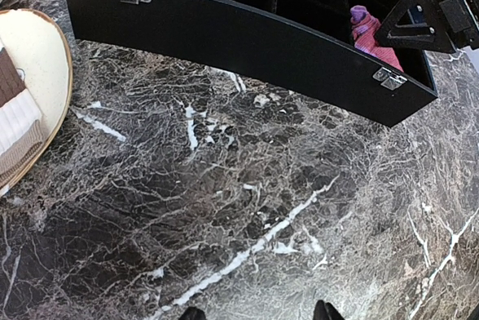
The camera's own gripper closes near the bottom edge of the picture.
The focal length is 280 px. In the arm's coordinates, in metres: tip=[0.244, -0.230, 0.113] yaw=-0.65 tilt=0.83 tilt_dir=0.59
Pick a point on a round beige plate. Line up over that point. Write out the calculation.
Round beige plate: pixel (33, 39)
Where the gripper would land: (208, 293)
Error right in the image ≈ -0.176 m
Error up in the image ≈ 0.189 m
Image right, in the arm's axes = (cos(yaw), sin(yaw)) = (cos(-0.65), sin(-0.65)) = (0.796, -0.605)
Image up, in the arm's axes = (-sin(yaw), cos(yaw)) = (0.605, 0.796)
Move = error right × image right + error up × image up = -0.176 × (0.796, -0.605) + 0.189 × (0.605, 0.796) = (-0.026, 0.257) m
New position = tip + move = (0.244, -0.230) + (-0.026, 0.257) = (0.218, 0.027) m
Distance to move = √((-0.026)² + 0.257²) = 0.258 m
Already lined up (within 0.02 m)? 0.258 ≥ 0.02, so no
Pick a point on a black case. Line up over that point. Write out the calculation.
Black case: pixel (275, 28)
Where the gripper would land: (208, 293)
Error right in the image ≈ 0.029 m
Error up in the image ≈ 0.183 m
Image right, in the arm's axes = (cos(yaw), sin(yaw)) = (cos(-0.65), sin(-0.65)) = (0.796, -0.605)
Image up, in the arm's axes = (-sin(yaw), cos(yaw)) = (0.605, 0.796)
Move = error right × image right + error up × image up = 0.029 × (0.796, -0.605) + 0.183 × (0.605, 0.796) = (0.134, 0.128) m
New position = tip + move = (0.244, -0.230) + (0.134, 0.128) = (0.378, -0.102) m
Distance to move = √(0.134² + 0.128²) = 0.185 m
Already lined up (within 0.02 m)? 0.185 ≥ 0.02, so no
